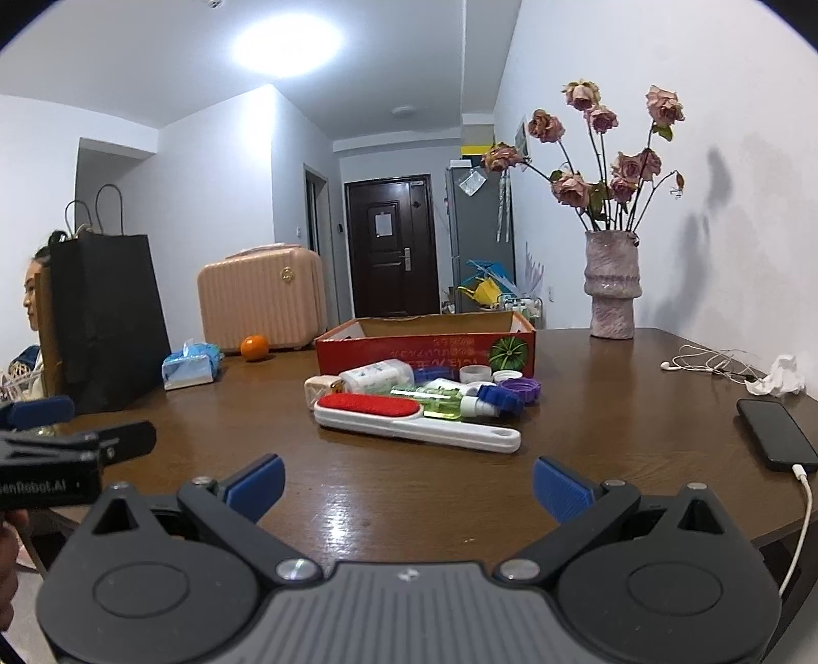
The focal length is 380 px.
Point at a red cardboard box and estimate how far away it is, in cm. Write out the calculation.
Location: (498, 339)
Opposite edges: (315, 342), (535, 344)
Span in pixels = sqrt((535 - 315)^2 + (344 - 342)^2) = 220 px
True span ≈ 32.6 cm
Depth = focal length * true span / span in pixels = 380 * 32.6 / 220 = 56.3 cm
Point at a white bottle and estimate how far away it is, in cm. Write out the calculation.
Location: (373, 379)
Opposite edges: (346, 388), (412, 370)
Span in pixels = sqrt((412 - 346)^2 + (388 - 370)^2) = 68 px
True span ≈ 8.7 cm
Depth = focal length * true span / span in pixels = 380 * 8.7 / 68 = 48.6 cm
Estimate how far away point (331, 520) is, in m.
0.26
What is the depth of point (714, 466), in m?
0.26
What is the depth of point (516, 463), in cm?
32.4
